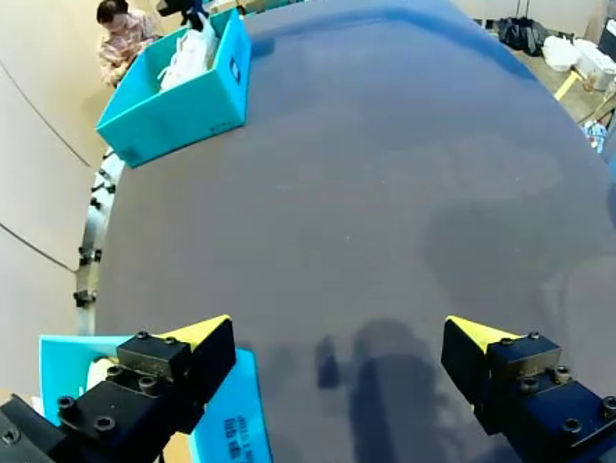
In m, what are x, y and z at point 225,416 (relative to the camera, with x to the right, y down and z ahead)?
(-0.084, 0.181, 0.239)

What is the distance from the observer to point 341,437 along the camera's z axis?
0.275 metres

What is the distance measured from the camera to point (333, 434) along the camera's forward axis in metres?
0.279

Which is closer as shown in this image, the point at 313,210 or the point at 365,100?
the point at 313,210

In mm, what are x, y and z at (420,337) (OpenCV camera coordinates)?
(126, 124, 305)

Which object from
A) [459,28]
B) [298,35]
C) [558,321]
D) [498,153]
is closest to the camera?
[558,321]

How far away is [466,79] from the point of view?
1.530ft

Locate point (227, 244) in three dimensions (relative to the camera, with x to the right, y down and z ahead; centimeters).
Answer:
(-12.0, 2.0, 42.7)

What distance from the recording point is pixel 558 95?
127.8cm

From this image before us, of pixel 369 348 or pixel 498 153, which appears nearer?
pixel 369 348

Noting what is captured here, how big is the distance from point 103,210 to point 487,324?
90.81 inches

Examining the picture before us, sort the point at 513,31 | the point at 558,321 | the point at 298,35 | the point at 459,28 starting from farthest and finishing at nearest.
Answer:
the point at 513,31
the point at 298,35
the point at 459,28
the point at 558,321

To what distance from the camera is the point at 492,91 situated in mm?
439

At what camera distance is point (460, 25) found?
0.564m

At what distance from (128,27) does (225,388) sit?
6.619 feet

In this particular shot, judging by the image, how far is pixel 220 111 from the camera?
50.1 cm

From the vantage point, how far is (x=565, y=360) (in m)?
0.231

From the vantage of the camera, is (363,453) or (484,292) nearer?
(363,453)

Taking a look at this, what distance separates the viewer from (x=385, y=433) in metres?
0.265

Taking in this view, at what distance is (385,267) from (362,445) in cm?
22.2

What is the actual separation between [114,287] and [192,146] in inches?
12.45

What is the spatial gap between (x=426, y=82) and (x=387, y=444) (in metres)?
0.594

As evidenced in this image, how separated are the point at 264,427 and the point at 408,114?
51.9 cm
